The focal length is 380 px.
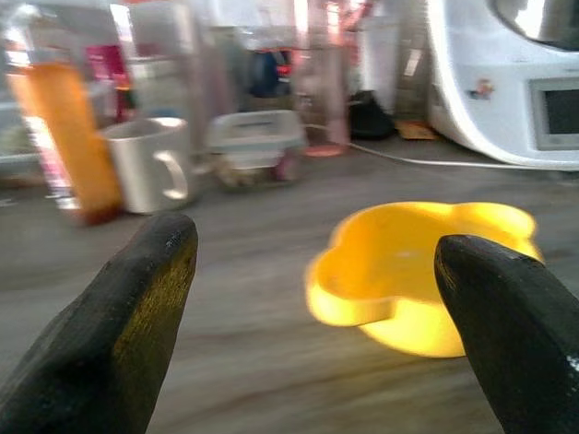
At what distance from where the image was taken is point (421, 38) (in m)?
0.569

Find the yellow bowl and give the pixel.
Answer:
(430, 272)

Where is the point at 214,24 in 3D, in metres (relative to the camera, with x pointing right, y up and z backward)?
(-0.117, 0.300, -0.579)

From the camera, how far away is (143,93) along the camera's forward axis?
43.9 cm

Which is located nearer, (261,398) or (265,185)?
(261,398)

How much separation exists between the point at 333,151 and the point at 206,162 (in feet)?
0.608

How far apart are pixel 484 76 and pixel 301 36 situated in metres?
0.216

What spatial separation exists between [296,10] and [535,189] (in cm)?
33.2

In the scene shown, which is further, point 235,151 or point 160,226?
point 235,151

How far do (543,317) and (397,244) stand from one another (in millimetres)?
191

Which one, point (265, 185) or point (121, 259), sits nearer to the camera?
point (121, 259)

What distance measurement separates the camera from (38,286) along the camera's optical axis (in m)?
0.297

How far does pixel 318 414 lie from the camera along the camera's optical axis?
0.593 feet

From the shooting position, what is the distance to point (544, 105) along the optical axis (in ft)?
1.299

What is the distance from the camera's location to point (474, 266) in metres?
0.082

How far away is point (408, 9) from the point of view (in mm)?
559

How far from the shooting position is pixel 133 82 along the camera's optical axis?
436 millimetres

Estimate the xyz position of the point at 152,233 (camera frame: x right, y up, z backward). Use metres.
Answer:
(-0.031, -0.004, -0.083)
